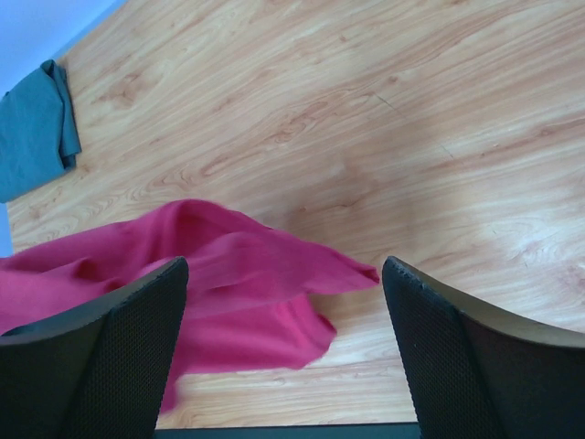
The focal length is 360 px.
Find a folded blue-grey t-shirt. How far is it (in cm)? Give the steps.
Position in the image: (32, 128)
Opposite edges: (40, 65), (40, 186)
Span in the image = 186 − 65 = 121 px
Actual span ≈ 22.4 cm
Distance from the camera = focal length × actual span ÷ span in the image = 360 × 22.4 ÷ 121 = 66.6 cm
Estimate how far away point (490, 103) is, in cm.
35.0
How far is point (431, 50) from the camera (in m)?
0.376
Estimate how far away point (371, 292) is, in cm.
40.4
